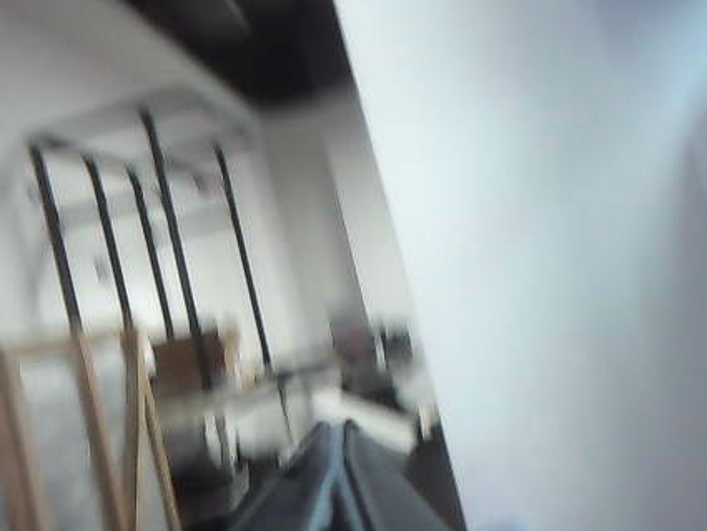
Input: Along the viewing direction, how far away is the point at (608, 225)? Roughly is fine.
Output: Somewhere near 52cm.
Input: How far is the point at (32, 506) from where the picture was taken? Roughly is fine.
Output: About 150cm.
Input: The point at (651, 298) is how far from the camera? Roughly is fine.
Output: That's 51cm.
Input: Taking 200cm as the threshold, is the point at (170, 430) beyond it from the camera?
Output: Yep
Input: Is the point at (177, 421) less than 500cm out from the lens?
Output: Yep
